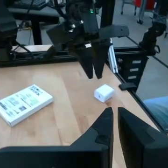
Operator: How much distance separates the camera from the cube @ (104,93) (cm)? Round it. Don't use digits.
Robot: Forty-one centimetres.
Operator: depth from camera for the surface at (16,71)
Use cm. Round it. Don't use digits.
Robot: Fifty-two centimetres.
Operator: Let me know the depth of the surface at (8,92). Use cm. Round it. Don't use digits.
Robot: Forty-three centimetres.
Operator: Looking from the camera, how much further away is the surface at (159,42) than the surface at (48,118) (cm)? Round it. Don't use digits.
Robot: Two hundred eighty-eight centimetres.
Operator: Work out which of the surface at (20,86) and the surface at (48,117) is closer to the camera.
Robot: The surface at (48,117).
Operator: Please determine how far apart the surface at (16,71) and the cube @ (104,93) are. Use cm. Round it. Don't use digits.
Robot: Thirty centimetres.
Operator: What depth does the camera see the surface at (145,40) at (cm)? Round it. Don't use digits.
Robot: Sixty-five centimetres.
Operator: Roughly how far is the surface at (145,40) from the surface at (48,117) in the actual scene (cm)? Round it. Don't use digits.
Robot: Fifty-three centimetres.
